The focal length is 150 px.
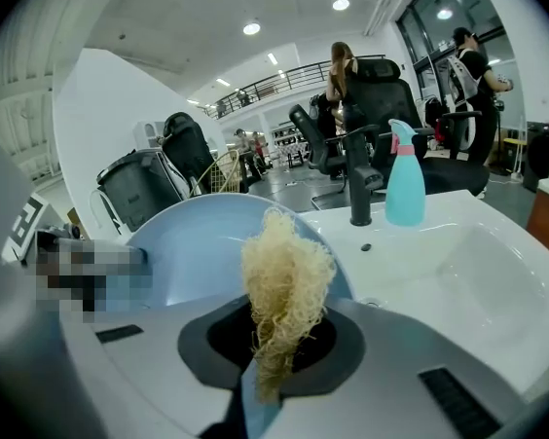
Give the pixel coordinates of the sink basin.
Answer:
(475, 278)

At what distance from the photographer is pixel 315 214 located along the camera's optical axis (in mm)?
360

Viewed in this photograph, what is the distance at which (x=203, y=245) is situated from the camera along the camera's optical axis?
166 millimetres

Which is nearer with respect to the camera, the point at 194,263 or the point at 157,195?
the point at 194,263

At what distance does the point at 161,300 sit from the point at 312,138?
1.384 m

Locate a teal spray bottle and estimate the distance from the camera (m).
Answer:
[406, 185], 0.203 m

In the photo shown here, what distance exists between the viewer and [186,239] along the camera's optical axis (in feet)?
0.539

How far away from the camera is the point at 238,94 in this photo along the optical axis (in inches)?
178.15

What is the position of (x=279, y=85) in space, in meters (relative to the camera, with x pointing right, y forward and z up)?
(0.170, 4.161, 4.866)

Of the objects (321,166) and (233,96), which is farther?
(233,96)

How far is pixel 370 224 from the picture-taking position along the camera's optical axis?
27.1 cm

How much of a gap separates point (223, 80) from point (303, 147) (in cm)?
424.4

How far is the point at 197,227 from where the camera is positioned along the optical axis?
16.7cm

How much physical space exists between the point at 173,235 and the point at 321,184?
2.192 m

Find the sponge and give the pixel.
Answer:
(284,288)

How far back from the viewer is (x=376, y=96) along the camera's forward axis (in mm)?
566

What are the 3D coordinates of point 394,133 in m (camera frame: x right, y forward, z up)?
(0.233, 0.209, 0.164)

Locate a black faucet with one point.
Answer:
[361,195]

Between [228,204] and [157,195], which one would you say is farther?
[157,195]

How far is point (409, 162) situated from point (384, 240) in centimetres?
15.1

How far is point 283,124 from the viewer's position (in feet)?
16.110
